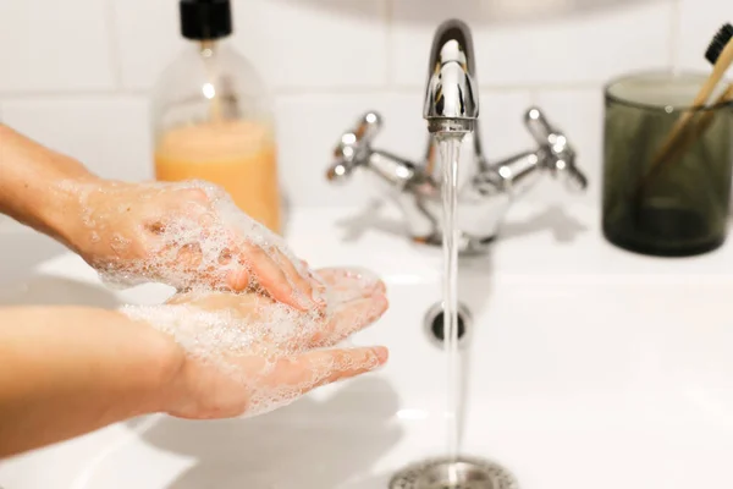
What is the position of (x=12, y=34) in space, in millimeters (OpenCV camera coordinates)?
(-259, -153, 704)

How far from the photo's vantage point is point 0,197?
0.55m

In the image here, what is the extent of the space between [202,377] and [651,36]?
0.44 metres

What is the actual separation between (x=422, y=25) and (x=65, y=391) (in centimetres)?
42

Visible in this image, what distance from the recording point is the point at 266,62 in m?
0.70

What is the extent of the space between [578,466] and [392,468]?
0.39ft

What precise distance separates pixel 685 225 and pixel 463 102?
0.25 m

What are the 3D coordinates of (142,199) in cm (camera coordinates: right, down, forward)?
(-13, -3, 54)

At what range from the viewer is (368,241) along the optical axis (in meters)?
0.70

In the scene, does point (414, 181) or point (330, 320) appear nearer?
point (330, 320)

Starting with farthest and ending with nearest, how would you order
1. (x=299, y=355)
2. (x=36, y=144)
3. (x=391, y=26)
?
(x=391, y=26) → (x=36, y=144) → (x=299, y=355)

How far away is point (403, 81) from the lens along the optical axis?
0.70m

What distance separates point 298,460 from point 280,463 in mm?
12

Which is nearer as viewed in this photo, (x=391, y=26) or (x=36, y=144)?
(x=36, y=144)

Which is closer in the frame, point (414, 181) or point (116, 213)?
point (116, 213)

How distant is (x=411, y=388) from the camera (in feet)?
2.17

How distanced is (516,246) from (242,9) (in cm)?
26

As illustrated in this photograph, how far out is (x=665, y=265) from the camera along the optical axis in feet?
2.15

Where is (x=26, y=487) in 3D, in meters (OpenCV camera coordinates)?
(-0.19, 0.14, 0.55)

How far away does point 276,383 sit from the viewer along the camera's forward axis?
45 centimetres

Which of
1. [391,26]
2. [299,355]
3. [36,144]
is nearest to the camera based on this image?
[299,355]

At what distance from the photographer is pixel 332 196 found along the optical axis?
2.44 ft

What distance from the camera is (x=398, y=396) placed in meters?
0.66
